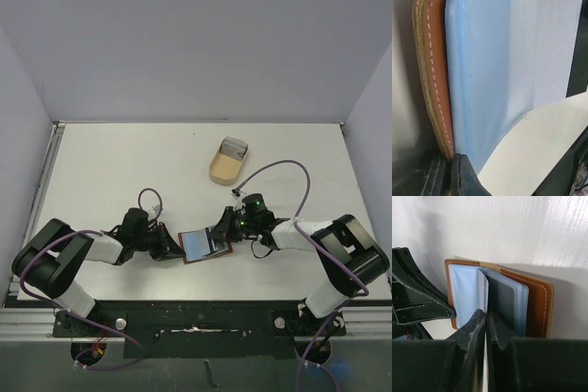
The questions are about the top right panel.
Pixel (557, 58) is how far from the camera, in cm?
about 17.8 cm
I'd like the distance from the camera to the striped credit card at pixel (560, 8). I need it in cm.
about 16.0 cm
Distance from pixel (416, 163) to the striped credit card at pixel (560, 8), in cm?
about 8.8 cm
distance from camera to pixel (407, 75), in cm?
about 11.7 cm
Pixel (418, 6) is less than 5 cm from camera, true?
no
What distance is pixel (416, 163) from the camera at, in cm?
about 14.1 cm
